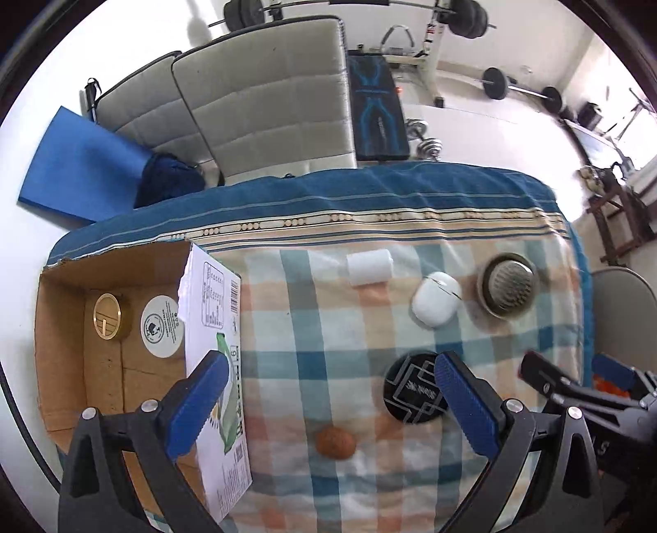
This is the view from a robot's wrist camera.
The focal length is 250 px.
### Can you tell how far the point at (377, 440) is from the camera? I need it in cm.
22.1cm

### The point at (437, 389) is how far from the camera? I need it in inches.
8.3in

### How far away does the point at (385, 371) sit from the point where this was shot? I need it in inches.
9.4in

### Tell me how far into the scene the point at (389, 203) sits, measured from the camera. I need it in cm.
26.9cm

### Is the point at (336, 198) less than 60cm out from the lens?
Yes

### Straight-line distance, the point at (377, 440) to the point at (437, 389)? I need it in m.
0.083m

